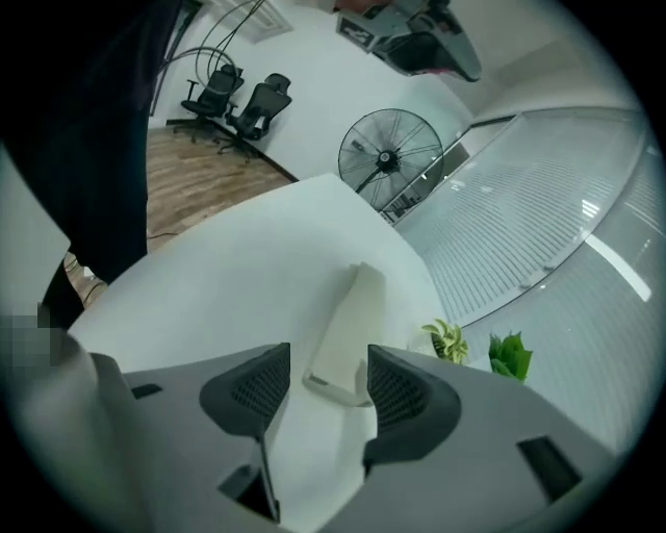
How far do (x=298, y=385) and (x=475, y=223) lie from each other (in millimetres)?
890

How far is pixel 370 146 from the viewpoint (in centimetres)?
98.4

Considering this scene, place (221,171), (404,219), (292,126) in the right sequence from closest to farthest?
(404,219) → (221,171) → (292,126)

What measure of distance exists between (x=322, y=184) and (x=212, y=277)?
43.5cm

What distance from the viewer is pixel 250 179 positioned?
1723 millimetres

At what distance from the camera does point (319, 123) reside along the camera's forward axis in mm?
1710

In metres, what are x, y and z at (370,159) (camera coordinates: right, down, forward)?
(0.286, -0.805, 1.040)

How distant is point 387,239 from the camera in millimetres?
515

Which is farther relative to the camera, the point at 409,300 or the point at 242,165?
the point at 242,165

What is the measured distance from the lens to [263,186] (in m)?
1.798

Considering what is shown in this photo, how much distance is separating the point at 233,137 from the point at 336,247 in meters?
3.113

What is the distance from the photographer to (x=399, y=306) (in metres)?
0.316

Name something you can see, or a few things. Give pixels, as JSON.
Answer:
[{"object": "pale glasses case", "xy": [349, 311]}]

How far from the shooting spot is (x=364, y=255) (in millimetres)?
351

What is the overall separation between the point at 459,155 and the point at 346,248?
7.628ft

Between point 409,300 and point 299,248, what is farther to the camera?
point 409,300

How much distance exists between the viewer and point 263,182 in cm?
184.9

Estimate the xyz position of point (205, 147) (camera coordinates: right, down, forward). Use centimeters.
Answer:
(-185.1, -172.7, 157.1)
